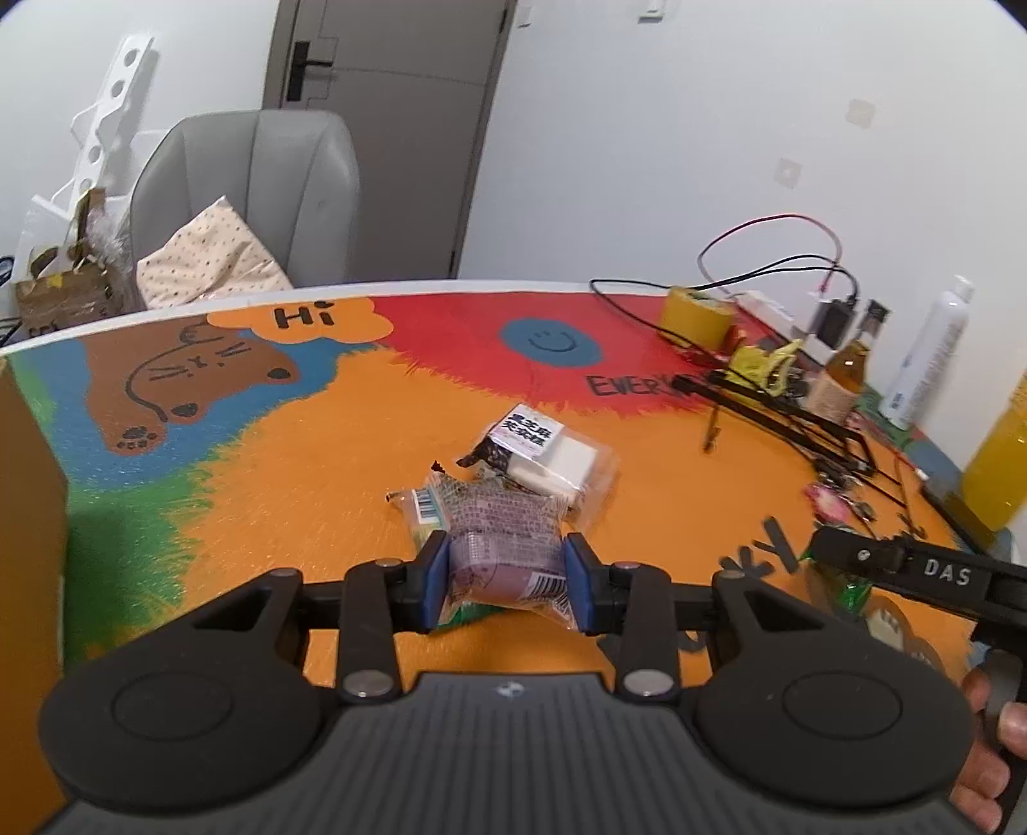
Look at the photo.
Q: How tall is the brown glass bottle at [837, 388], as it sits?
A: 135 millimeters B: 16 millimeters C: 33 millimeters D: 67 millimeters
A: A
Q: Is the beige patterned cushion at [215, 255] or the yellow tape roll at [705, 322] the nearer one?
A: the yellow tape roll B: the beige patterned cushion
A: A
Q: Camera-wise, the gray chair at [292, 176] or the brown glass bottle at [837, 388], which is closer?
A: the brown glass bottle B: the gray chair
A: A
